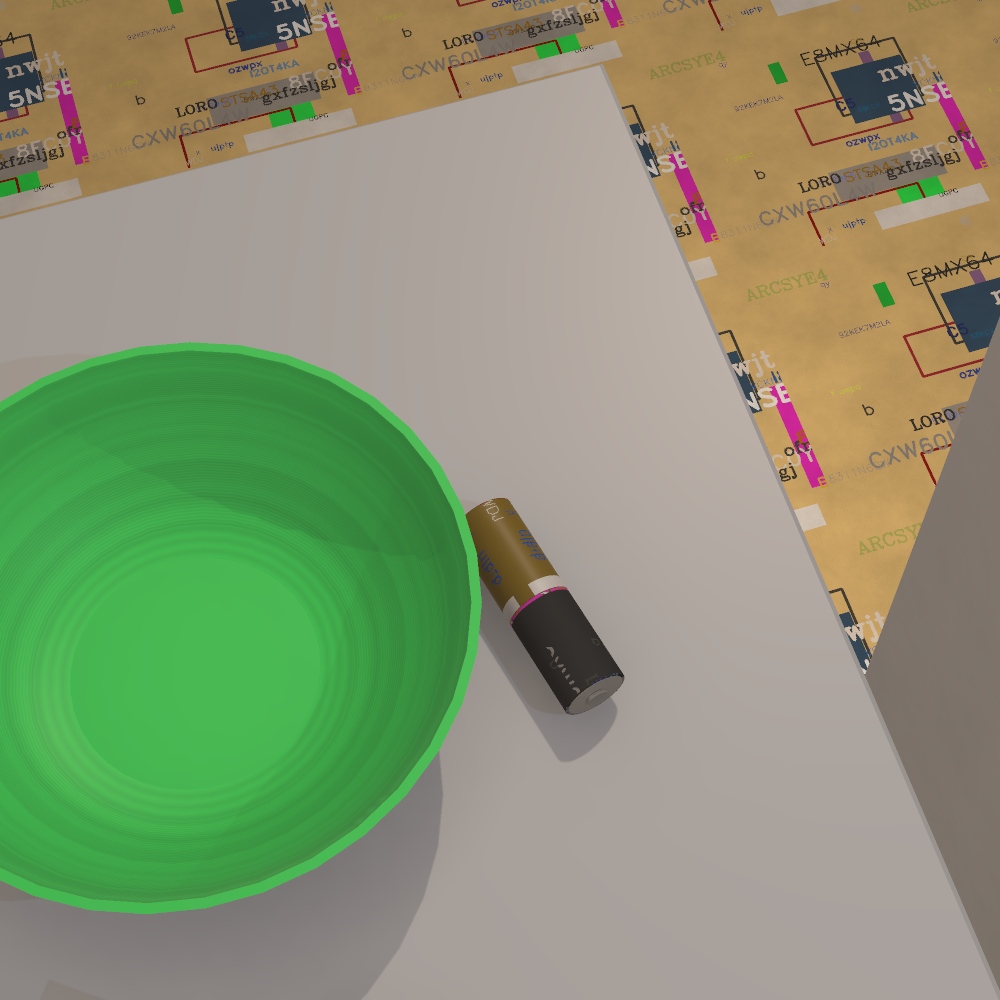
Between the point at (x=116, y=139) and the battery at (x=541, y=609), the one that lies farther from the camera is the point at (x=116, y=139).
The depth at the point at (x=659, y=390) is 660 mm.
Relative to the camera, the point at (x=518, y=599) sits at a depth of 604 mm.
From the lens, the point at (x=607, y=445) is about 650 mm away.
